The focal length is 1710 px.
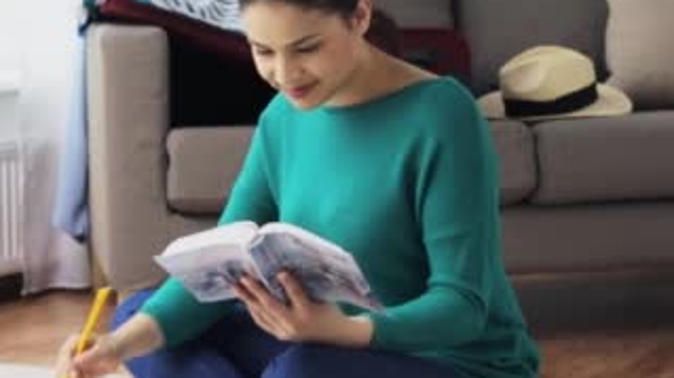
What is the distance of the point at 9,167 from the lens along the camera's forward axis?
12.8 ft

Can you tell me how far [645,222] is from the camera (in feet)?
10.9

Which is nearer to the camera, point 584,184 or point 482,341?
point 482,341

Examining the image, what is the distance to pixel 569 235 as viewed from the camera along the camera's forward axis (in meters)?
3.30

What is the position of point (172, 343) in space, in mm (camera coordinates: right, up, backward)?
(-208, -195, -2156)

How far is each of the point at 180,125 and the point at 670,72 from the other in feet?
3.57

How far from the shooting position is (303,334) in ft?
6.13

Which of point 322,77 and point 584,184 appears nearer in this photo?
point 322,77

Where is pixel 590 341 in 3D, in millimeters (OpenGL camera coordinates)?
(485, -292, -3298)

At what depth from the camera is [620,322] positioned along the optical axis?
11.6 feet

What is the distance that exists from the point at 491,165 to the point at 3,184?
2085 mm

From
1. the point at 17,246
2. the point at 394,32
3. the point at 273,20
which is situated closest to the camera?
the point at 273,20

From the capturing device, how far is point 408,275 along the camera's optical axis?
6.82 feet

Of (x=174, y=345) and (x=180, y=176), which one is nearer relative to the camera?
(x=174, y=345)

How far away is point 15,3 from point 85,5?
1.98ft

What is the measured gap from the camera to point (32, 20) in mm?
4017

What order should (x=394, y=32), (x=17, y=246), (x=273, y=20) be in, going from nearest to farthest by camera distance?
(x=273, y=20)
(x=394, y=32)
(x=17, y=246)

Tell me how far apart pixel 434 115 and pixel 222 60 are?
1.42 meters

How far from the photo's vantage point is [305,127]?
216 centimetres

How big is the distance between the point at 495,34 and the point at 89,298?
3.66 ft

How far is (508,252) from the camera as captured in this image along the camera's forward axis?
3280 mm

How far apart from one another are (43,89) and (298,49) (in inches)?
86.1

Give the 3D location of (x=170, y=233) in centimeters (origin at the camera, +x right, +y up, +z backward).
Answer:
(-32, -9, -331)
